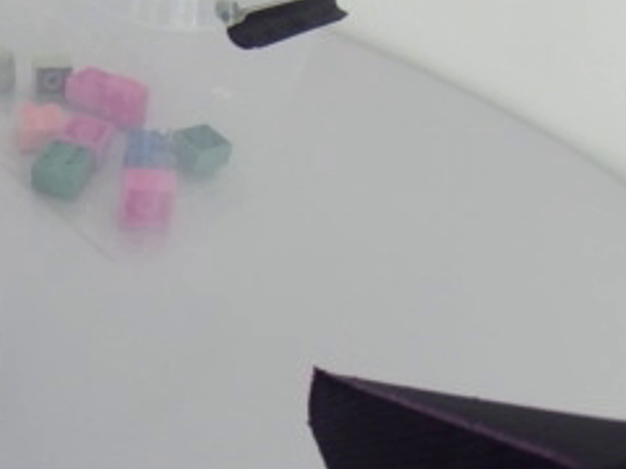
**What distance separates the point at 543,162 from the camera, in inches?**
25.3 inches

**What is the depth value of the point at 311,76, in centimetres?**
60.8 centimetres

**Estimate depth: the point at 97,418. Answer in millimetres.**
259 millimetres

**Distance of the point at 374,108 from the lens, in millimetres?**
597 millimetres

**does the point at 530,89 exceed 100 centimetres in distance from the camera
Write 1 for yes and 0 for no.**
0

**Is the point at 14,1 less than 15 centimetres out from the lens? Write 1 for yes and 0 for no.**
0

